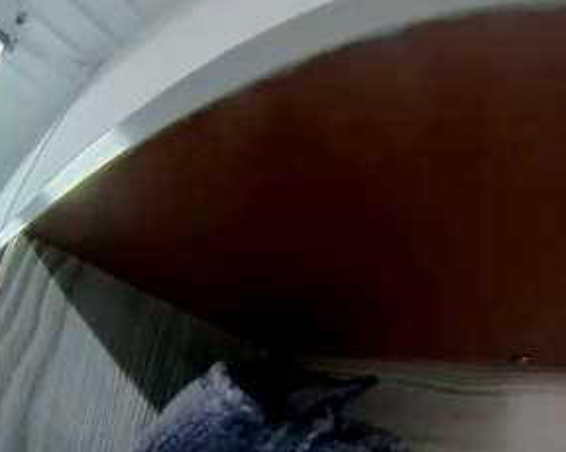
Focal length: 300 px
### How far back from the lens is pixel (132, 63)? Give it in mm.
The depth is 965mm.

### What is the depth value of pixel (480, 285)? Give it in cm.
It's about 6.1cm away.

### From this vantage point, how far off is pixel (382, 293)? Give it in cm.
Its depth is about 7.2cm.

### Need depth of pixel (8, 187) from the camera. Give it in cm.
Looks like 158.3cm.

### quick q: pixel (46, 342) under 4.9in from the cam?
yes

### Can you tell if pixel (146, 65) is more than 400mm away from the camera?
yes

